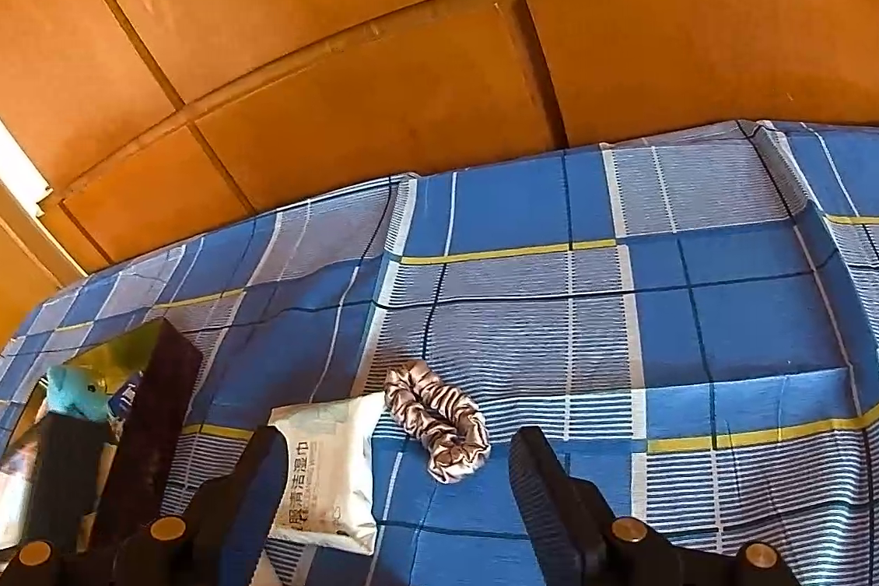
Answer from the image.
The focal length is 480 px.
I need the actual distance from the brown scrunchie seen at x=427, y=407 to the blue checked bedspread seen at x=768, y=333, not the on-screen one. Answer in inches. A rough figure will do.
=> 8
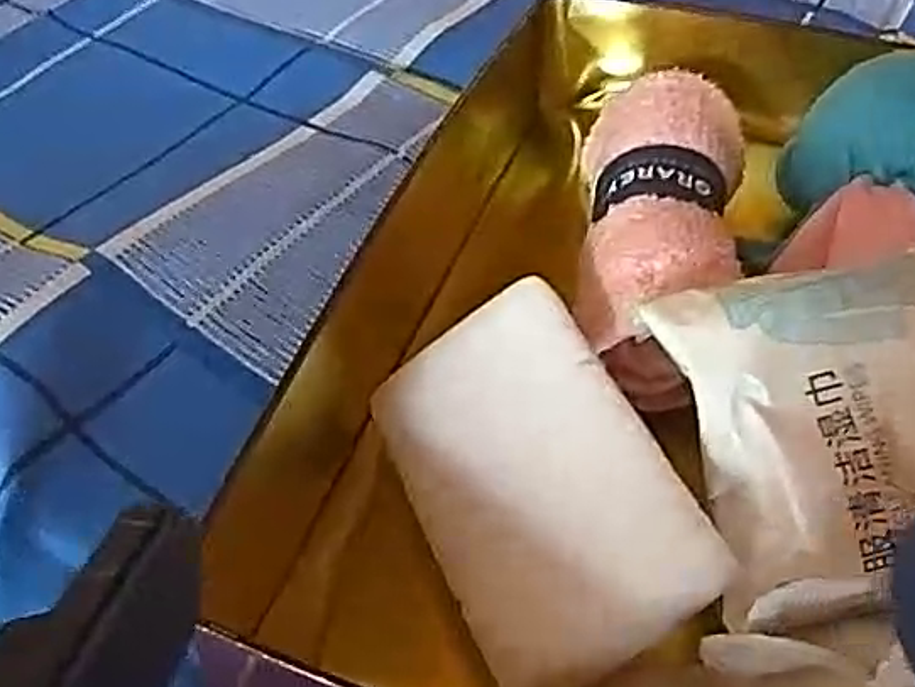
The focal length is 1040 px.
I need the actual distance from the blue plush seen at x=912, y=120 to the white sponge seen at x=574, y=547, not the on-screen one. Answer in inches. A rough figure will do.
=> 6
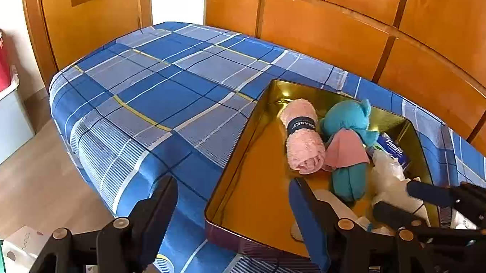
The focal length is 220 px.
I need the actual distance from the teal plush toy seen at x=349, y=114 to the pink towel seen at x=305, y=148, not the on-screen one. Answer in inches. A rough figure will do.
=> 3
